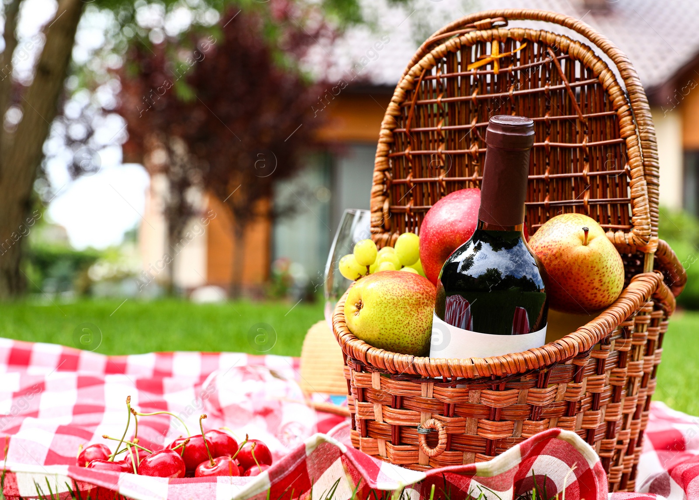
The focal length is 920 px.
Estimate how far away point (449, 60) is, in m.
0.791
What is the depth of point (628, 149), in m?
0.702
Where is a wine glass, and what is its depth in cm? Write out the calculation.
Pixel: (340, 249)
Edge pixels: (325, 320), (357, 209)
Apparent span = sqrt((357 - 325)**2 + (320 - 209)**2) = 116 px
Actual span ~ 10.2 cm
Distance = focal length * actual span / apparent span = 920 * 10.2 / 116 = 80.9 cm
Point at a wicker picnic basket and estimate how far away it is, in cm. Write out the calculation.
Pixel: (560, 180)
Edge pixels: (511, 446), (535, 12)
Apparent span = sqrt((535 - 511)**2 + (446 - 12)**2) = 435 px
Actual span ~ 33.7 cm
Distance = focal length * actual span / apparent span = 920 * 33.7 / 435 = 71.3 cm
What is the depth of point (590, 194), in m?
0.734
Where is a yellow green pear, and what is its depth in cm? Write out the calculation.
Pixel: (578, 264)
Edge pixels: (555, 216), (600, 308)
Apparent span = sqrt((600 - 555)**2 + (308 - 216)**2) = 102 px
Actual span ~ 7.4 cm
Distance = focal length * actual span / apparent span = 920 * 7.4 / 102 = 66.7 cm
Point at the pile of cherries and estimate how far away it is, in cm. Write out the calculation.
Pixel: (180, 454)
Edge pixels: (79, 453), (271, 456)
Apparent span = sqrt((271 - 79)**2 + (456 - 453)**2) = 192 px
Actual span ~ 13.9 cm
Distance = focal length * actual span / apparent span = 920 * 13.9 / 192 = 66.6 cm
